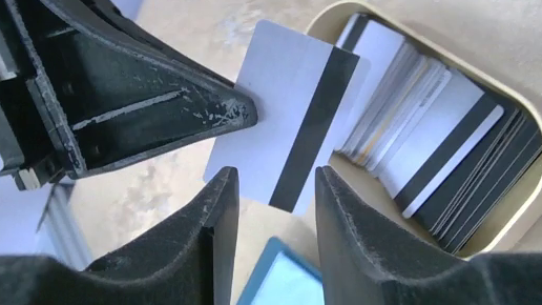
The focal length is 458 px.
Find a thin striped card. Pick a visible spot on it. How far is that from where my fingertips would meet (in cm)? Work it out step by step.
Where the fingertips would meet: pixel (275, 174), depth ≈ 15.0 cm
Thin striped card: pixel (290, 121), depth ≈ 20.7 cm
Forward = object depth − fingertip depth = 20.7 − 15.0 = 5.7 cm
Right of the fingertips ≈ 0.6 cm
Down from the fingertips ≈ -1.8 cm
Total distance = √(forward² + right² + down²) = √(5.7² + 0.6² + (-1.8)²) = 6.0 cm
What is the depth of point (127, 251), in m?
0.080
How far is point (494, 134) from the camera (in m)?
0.247
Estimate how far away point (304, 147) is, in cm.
21.0
